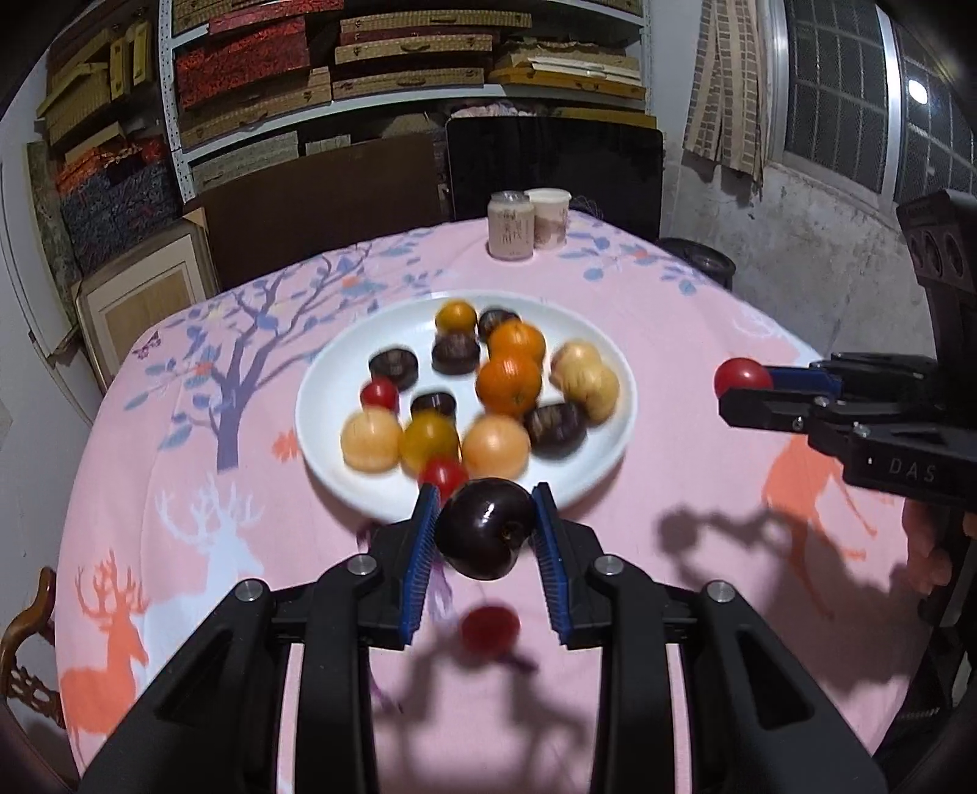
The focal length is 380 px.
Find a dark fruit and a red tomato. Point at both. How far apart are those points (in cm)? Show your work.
Dark fruit: pixel (483, 528), depth ≈ 10.1 cm
Red tomato: pixel (737, 373), depth ≈ 14.1 cm
Gap across the image ≈ 12.4 cm
Depth gap = 14.1 - 10.1 = 4.0 cm
Distance = √(gap across the image² + depth gap²) = √(12.4² + 4.0²) = 13.0 cm
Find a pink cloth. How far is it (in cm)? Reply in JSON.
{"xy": [195, 486], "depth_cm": 23.9}
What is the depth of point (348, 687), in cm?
4.4
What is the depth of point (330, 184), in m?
1.029
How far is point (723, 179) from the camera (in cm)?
113.0
